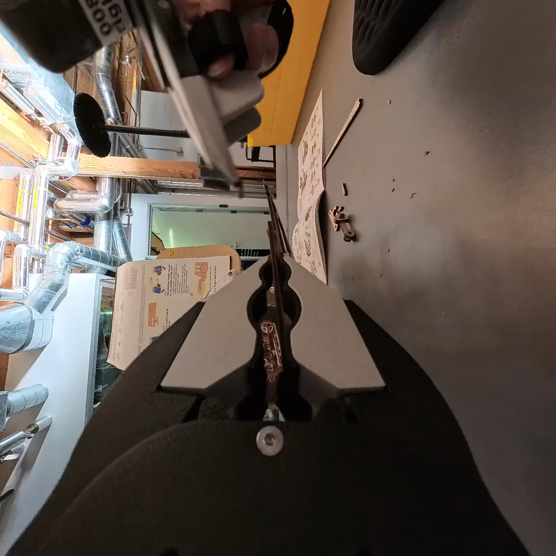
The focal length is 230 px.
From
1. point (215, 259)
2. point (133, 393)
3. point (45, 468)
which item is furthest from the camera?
point (45, 468)

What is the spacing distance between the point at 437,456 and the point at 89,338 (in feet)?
10.78

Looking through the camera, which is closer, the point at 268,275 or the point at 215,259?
the point at 268,275

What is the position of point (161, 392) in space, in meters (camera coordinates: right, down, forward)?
(-0.032, 0.031, 0.064)

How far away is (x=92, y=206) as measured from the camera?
115.61 inches

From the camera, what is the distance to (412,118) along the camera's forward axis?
16.8cm

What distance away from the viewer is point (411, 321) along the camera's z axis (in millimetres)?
168

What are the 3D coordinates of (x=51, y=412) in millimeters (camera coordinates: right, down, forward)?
(-2321, 1378, 2395)

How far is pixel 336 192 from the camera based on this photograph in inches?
11.78

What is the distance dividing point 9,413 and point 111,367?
1.46 metres

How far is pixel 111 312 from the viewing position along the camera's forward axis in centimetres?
365.2

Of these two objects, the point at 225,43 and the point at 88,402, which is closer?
the point at 225,43

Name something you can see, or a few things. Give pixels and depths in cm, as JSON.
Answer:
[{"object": "grey worktable", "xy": [451, 270], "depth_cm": 13.7}]

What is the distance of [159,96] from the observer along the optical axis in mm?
4831

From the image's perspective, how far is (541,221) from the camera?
96 mm

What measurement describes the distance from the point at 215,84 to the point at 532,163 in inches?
7.21

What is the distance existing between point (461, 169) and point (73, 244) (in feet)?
11.05

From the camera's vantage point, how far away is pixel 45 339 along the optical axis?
7.782 feet
